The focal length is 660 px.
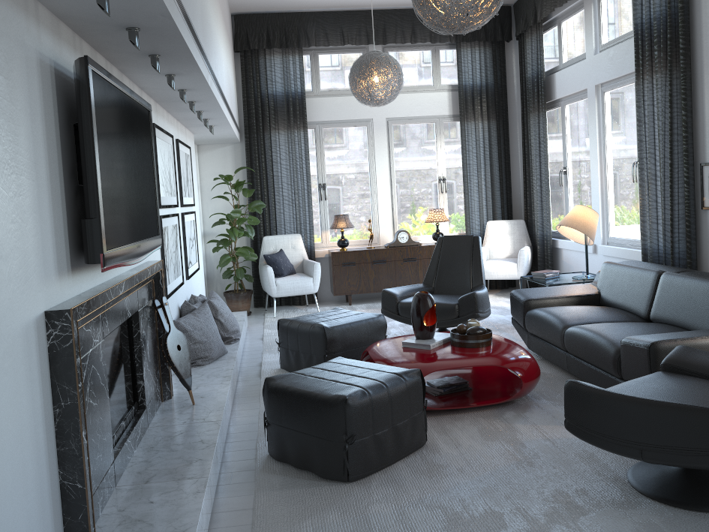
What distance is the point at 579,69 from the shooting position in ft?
20.8

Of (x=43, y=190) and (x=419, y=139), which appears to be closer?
(x=43, y=190)

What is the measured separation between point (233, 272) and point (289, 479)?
491 centimetres

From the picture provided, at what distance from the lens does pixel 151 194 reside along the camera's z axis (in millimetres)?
3221

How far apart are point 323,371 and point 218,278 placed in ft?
15.2

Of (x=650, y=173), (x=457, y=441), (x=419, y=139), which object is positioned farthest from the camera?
(x=419, y=139)

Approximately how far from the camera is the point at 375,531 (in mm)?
2433

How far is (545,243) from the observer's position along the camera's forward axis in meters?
7.23

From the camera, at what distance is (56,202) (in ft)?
7.07

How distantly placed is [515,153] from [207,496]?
6.31 m

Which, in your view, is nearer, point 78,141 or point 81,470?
point 81,470

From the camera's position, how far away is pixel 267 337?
5870mm

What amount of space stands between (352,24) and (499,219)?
9.19 ft

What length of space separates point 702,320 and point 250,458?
2.51 metres

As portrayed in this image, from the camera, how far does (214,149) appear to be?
24.5 ft

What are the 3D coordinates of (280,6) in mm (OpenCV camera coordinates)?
(-799, -2819, 7086)

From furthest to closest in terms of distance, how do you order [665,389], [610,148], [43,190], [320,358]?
1. [610,148]
2. [320,358]
3. [665,389]
4. [43,190]

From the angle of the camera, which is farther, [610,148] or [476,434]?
[610,148]

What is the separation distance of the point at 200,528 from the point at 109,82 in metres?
1.64

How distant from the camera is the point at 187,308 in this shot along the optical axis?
184 inches

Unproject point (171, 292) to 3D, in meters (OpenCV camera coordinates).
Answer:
(-1.18, 0.17, 4.30)

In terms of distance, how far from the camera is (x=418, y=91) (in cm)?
769

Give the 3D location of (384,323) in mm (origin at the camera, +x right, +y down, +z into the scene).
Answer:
(209, 401, 4662)
